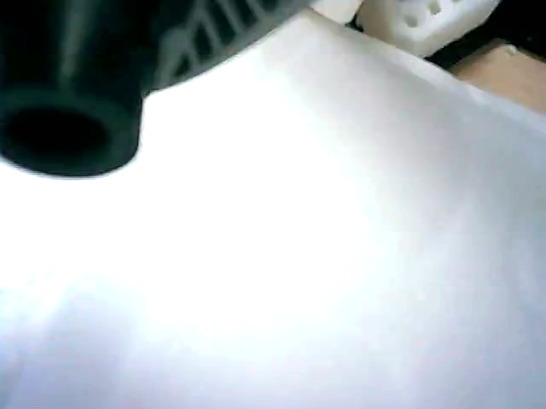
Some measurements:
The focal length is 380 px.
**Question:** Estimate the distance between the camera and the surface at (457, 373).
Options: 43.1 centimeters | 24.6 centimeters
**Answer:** 24.6 centimeters

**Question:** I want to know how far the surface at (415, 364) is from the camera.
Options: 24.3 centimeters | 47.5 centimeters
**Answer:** 24.3 centimeters

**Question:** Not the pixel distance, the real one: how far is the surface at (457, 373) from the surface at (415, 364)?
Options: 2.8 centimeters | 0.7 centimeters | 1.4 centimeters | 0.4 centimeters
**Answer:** 2.8 centimeters

